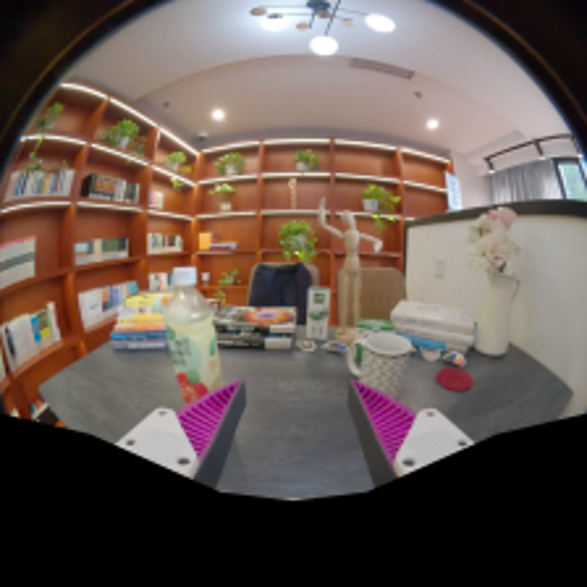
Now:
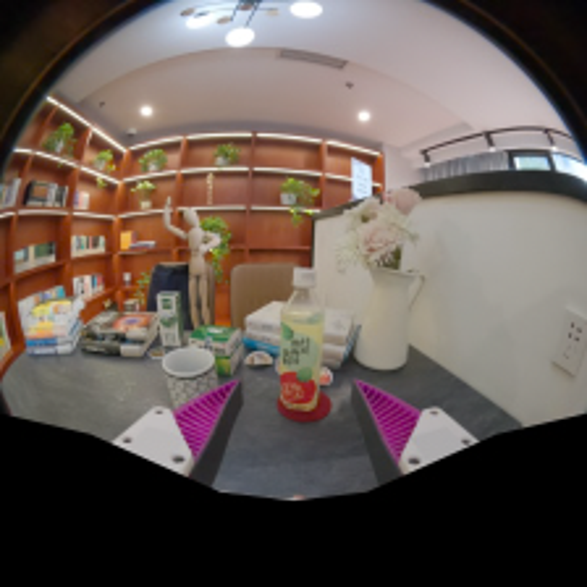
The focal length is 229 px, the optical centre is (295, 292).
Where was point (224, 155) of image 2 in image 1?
[304, 161]
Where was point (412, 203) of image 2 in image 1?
[511, 219]
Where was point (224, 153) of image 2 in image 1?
[304, 158]
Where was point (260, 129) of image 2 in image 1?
[338, 136]
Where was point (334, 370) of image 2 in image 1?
[463, 355]
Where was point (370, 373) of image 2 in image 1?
[486, 358]
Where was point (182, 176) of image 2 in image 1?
[263, 180]
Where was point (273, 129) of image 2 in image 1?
[350, 136]
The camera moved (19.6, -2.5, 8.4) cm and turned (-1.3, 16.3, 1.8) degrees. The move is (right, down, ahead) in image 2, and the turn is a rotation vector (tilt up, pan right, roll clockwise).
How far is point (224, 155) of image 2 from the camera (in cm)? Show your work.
Match in image 1: (304, 161)
Lens distortion: too large to triangulate
Estimated depth ≈ 206.6 cm
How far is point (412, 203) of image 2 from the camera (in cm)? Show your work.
Match in image 1: (511, 219)
Lens distortion: too large to triangulate
Estimated depth ≈ 42.2 cm
